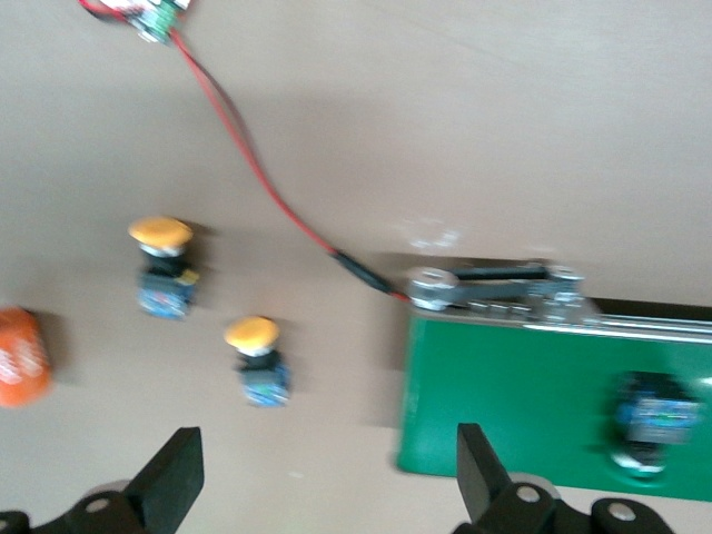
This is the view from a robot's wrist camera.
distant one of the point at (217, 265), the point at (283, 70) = The point at (217, 265)
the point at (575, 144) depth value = 30 centimeters
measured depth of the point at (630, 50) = 28 centimeters
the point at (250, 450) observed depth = 46 centimeters
